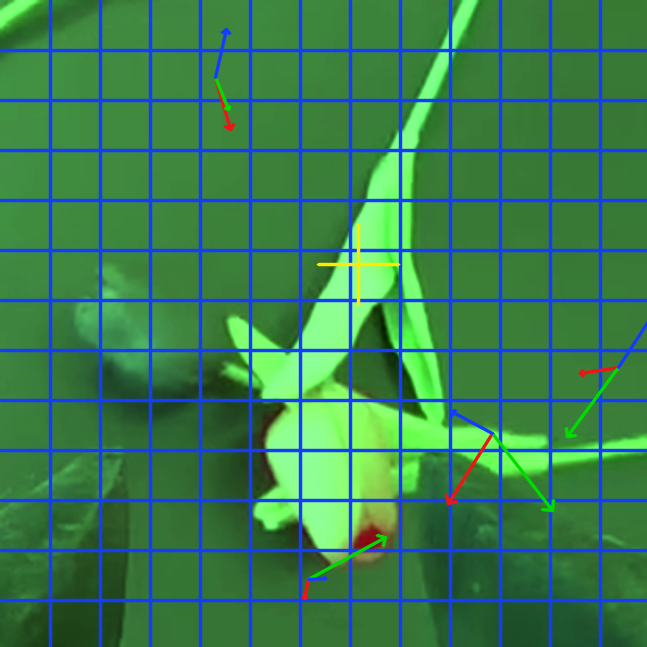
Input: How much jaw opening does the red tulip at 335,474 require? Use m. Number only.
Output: 0.033
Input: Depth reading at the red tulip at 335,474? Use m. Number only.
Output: 0.252
